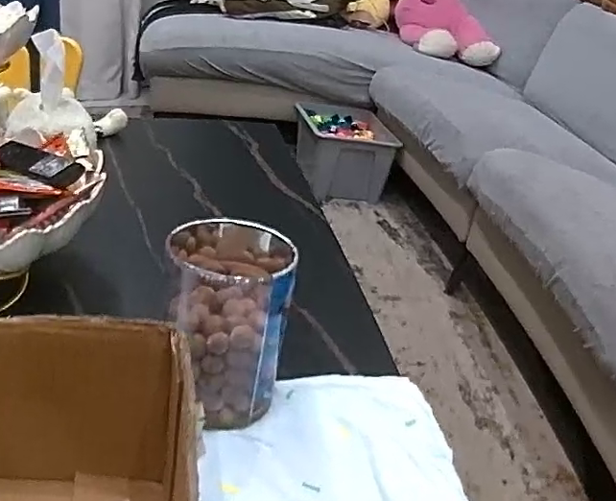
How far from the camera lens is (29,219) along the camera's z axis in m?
0.501

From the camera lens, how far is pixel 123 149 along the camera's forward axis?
0.915 meters

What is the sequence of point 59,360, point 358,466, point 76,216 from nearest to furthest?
point 59,360, point 358,466, point 76,216

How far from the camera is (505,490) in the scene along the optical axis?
37.91 inches

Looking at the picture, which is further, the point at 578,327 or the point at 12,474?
the point at 578,327

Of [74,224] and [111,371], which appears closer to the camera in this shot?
[111,371]

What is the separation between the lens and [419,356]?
48.77 inches

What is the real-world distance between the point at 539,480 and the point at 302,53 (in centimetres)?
141.4

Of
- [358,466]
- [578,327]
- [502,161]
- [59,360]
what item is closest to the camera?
[59,360]

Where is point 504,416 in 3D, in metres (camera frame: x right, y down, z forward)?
(0.411, 0.309, 1.131)

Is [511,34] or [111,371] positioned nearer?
[111,371]

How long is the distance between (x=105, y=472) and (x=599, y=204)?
104.8 centimetres

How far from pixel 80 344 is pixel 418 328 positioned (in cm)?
109.1

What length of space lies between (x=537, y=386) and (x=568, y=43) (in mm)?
1256

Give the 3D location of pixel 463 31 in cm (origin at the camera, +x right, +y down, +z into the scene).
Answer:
(62.7, -86.1, 213.5)

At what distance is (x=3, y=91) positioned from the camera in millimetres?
828

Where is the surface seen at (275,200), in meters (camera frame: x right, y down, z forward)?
(-0.043, -0.071, 0.833)

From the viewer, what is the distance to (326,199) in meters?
1.807

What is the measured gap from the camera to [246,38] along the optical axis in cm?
183.8

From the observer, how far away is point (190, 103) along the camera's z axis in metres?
1.883

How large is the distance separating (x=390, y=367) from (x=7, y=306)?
0.384 meters

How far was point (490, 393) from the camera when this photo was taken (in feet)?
3.876

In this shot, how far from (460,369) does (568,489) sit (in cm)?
34.9
